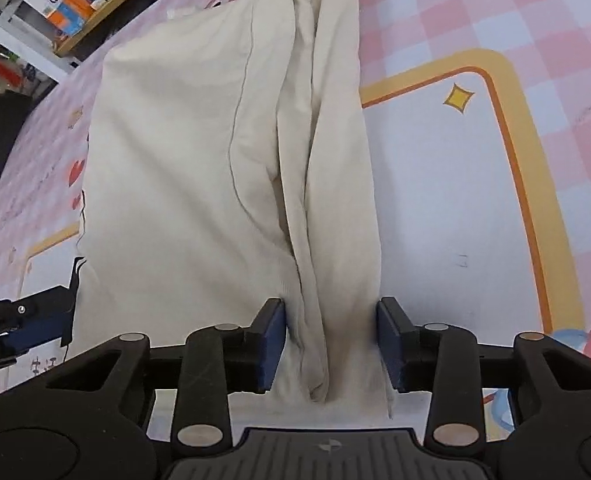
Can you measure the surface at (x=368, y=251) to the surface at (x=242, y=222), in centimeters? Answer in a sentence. The surface at (x=368, y=251) and the surface at (x=242, y=222) sit about 6.2 cm from each other.
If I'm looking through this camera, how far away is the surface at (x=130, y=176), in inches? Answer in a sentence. The z-distance from the camera to the surface at (x=130, y=176) is 9.8 in.
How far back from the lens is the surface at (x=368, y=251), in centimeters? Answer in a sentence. The surface at (x=368, y=251) lies at roughly 16.0 cm from the camera.
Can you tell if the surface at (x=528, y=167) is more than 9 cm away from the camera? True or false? True
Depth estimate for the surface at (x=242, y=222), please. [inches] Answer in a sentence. The surface at (x=242, y=222) appears at a camera distance of 7.7 in.
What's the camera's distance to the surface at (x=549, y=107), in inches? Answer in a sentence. Measured from the camera, the surface at (x=549, y=107) is 6.1 in away.
